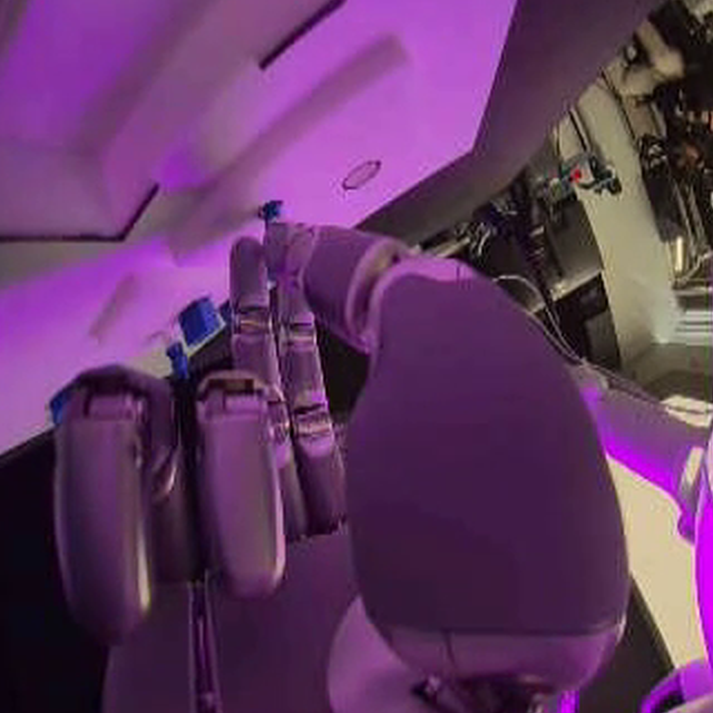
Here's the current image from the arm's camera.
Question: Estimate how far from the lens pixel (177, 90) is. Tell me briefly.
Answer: Maybe 4.2cm.

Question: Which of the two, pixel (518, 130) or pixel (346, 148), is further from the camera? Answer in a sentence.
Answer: Pixel (518, 130) is further.

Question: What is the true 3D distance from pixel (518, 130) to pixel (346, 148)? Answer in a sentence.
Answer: They're about 21.4cm apart.

